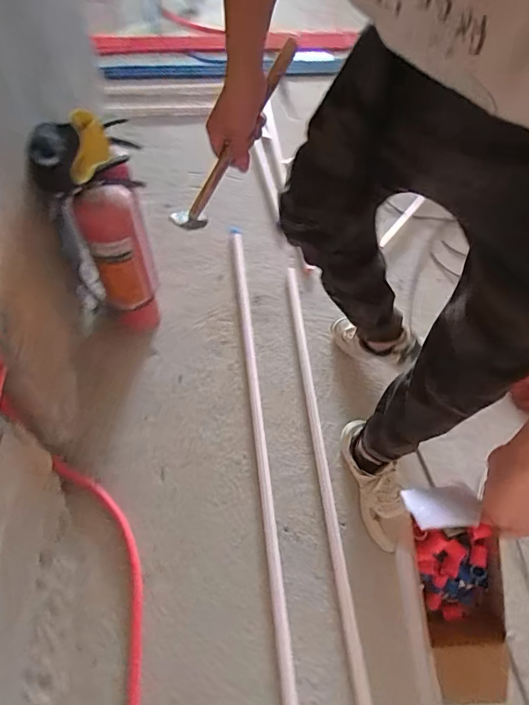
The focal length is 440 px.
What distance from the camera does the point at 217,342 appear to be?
1197mm

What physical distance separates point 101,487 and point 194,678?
413 mm

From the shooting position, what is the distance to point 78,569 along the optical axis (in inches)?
34.00

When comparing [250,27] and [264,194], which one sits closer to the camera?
[250,27]

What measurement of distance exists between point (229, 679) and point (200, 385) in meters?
0.62

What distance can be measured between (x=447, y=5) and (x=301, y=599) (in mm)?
925

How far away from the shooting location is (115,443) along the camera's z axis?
40.42 inches

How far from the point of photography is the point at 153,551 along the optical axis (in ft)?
3.00

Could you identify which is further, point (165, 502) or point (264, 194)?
point (264, 194)

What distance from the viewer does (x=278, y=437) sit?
105.7 centimetres

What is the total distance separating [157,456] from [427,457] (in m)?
0.65

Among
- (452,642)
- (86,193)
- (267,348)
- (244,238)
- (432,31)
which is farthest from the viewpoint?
(244,238)

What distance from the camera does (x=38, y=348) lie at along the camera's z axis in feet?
2.74

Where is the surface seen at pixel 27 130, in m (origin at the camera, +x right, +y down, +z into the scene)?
(-0.453, -0.423, 0.861)

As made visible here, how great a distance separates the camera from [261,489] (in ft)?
3.25

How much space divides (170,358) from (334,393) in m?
0.44

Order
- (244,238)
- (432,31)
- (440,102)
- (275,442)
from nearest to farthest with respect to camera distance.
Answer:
(432,31) → (440,102) → (275,442) → (244,238)

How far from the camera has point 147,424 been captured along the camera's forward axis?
1.07m

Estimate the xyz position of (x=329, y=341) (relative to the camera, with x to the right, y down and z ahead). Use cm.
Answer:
(18.2, -3.0, 121.8)

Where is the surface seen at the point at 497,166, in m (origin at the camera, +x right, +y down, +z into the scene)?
(0.264, -0.210, 0.494)

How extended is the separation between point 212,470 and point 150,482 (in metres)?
0.14

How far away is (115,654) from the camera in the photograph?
0.85m

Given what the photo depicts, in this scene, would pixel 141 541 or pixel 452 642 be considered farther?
pixel 141 541
